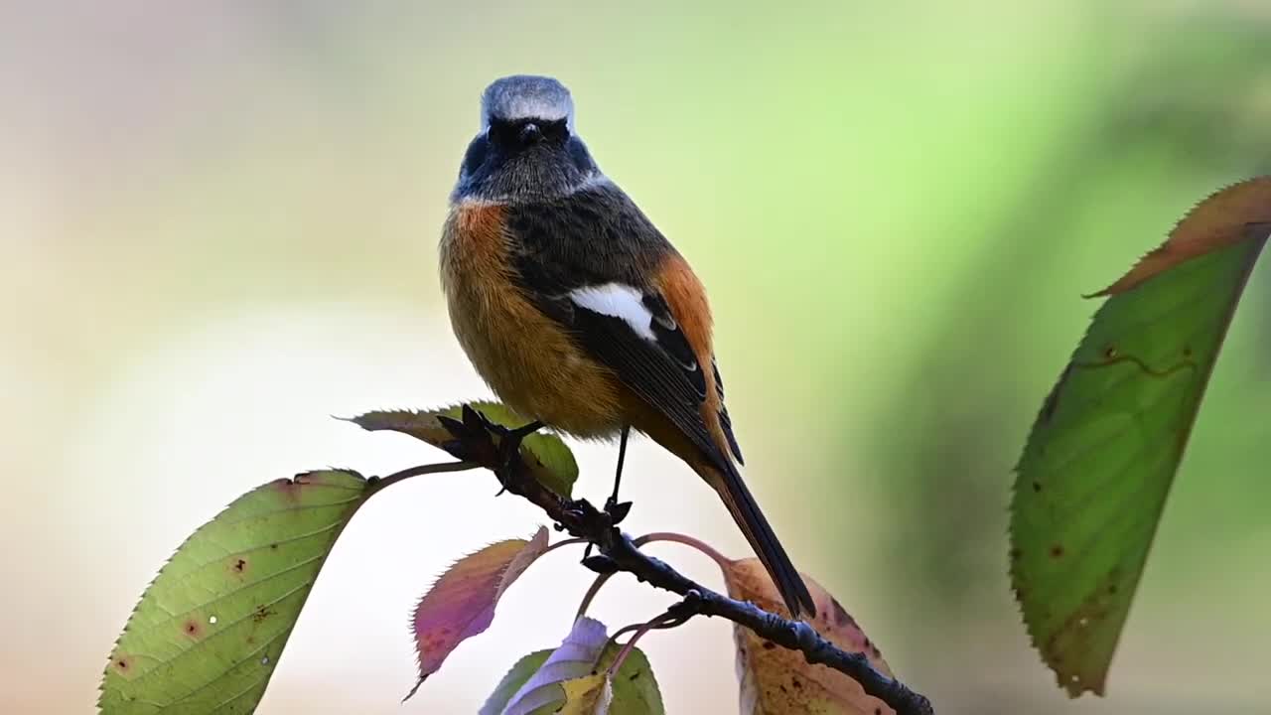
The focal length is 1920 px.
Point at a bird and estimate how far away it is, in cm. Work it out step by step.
Location: (589, 304)
Endpoints: (482, 94), (794, 617)
Span in the image = √((794 − 482)² + (617 − 94)²) = 609 px
True span ≈ 14.3 cm
Distance = focal length × true span ÷ span in the image = 1920 × 14.3 ÷ 609 = 45.1 cm
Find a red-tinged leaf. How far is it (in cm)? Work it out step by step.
Location: (468, 598)
Endpoints: (407, 696), (540, 527)
Span in the image = √((540 − 407)² + (696 − 527)²) = 215 px
True span ≈ 4.0 cm
Distance = focal length × true span ÷ span in the image = 1920 × 4.0 ÷ 215 = 35.7 cm
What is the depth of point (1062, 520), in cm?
32.2
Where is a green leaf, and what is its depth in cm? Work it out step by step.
Location: (230, 600)
Endpoints: (131, 711), (342, 472)
Span in the image = √((342 − 131)² + (711 − 472)²) = 319 px
True span ≈ 6.0 cm
Distance = focal length × true span ÷ span in the image = 1920 × 6.0 ÷ 319 = 36.1 cm
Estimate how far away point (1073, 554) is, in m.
0.324
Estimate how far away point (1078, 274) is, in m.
0.563
